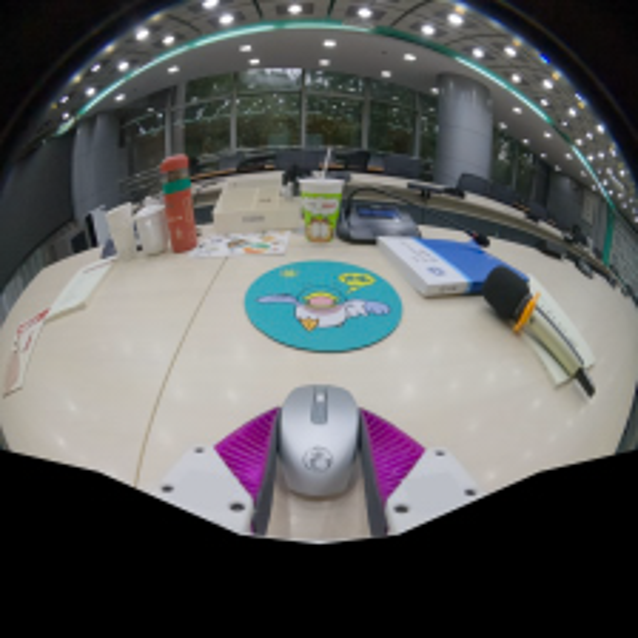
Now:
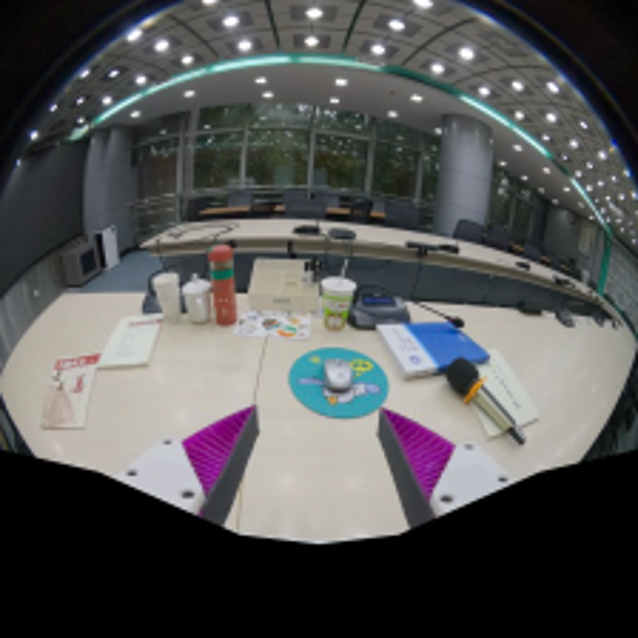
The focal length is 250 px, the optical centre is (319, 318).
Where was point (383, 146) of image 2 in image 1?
[378, 109]
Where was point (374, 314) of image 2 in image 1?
[373, 227]
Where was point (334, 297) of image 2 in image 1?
[315, 194]
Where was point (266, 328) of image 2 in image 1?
[230, 248]
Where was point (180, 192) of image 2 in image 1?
hidden
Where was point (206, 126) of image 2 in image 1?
[193, 99]
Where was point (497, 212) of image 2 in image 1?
[498, 175]
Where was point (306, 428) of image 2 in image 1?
[259, 368]
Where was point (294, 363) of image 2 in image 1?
[258, 278]
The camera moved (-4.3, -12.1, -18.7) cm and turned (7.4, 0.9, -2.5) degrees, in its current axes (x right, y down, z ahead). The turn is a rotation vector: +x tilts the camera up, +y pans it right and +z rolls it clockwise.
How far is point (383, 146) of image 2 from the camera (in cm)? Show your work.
In image 1: (378, 109)
Lens distortion: too large to triangulate
Depth ≈ 429.6 cm
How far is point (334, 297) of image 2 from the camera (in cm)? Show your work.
In image 1: (315, 194)
Lens distortion: too large to triangulate
Depth ≈ 63.8 cm
